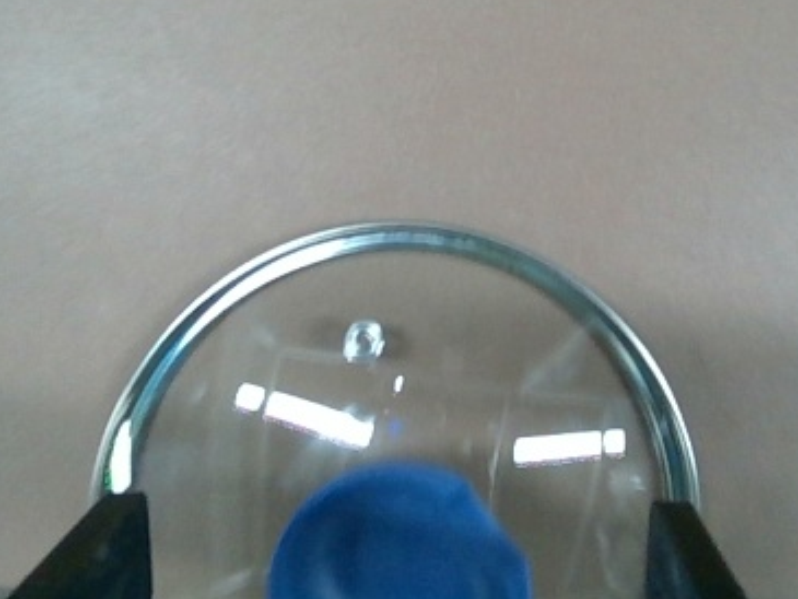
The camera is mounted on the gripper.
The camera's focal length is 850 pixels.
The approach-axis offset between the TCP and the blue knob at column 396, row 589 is 2.4 centimeters.
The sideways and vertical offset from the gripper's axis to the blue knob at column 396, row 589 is 0.2 centimeters left and 2.1 centimeters down.
